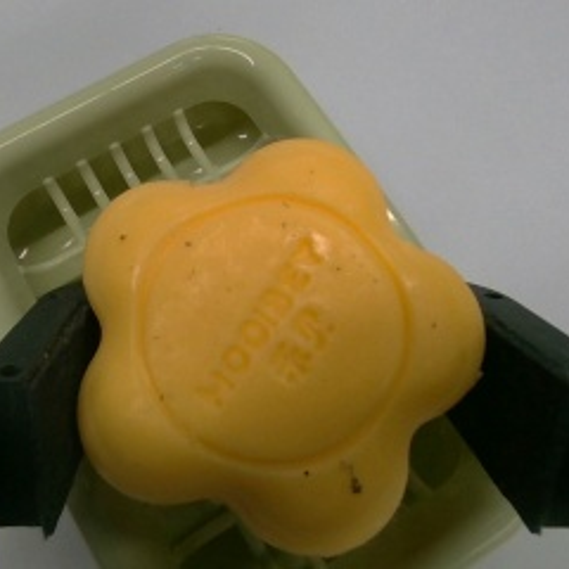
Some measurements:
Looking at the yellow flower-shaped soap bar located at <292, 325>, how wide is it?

Looks like 5.6 cm.

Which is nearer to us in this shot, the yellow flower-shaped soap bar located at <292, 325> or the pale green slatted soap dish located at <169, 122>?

Pretty sure it's the yellow flower-shaped soap bar.

